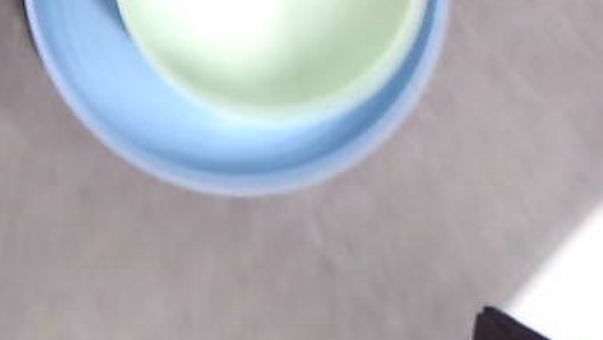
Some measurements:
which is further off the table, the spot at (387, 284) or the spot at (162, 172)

The spot at (162, 172) is higher.

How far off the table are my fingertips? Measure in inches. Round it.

I'd estimate 10 in.

